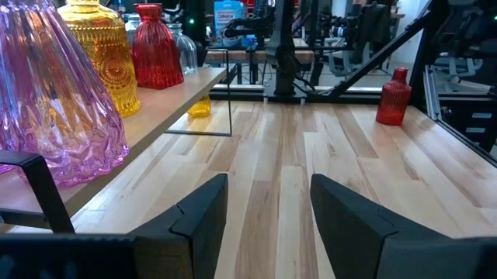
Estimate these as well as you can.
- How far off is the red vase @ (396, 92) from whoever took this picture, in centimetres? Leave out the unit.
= 55.6
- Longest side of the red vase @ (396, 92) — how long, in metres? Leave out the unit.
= 0.130
